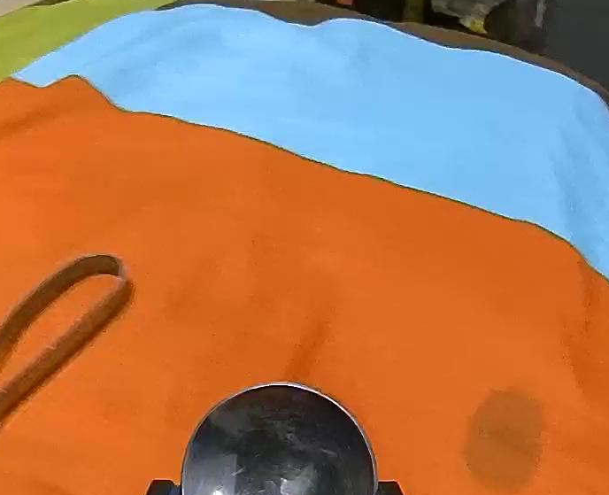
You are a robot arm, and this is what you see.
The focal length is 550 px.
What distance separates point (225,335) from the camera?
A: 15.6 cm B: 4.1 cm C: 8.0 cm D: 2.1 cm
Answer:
A: 15.6 cm
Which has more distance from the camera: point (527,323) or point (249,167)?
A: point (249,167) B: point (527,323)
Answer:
A: point (249,167)
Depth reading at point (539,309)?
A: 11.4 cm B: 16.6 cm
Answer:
B: 16.6 cm
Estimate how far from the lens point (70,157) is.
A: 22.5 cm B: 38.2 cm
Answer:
A: 22.5 cm
